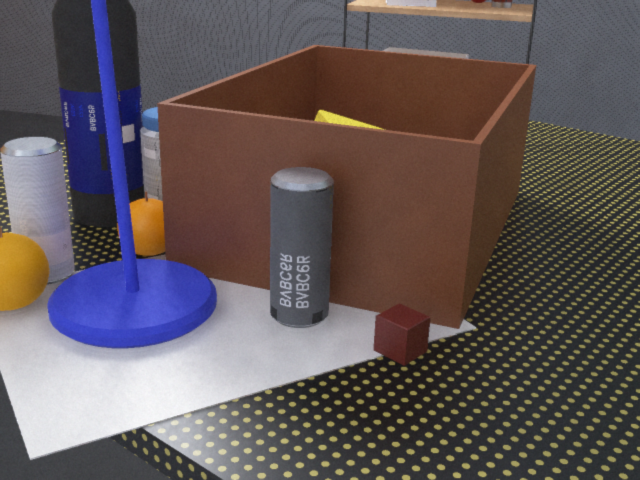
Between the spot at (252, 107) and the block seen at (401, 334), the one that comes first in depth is the block seen at (401, 334).
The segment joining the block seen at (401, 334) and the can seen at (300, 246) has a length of 111 millimeters.
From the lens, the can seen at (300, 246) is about 632 millimeters away.
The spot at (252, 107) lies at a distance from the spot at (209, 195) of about 196 millimeters.
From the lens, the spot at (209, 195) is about 718 millimeters away.
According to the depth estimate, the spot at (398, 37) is 3712 millimeters from the camera.
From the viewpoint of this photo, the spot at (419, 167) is 633 millimeters away.
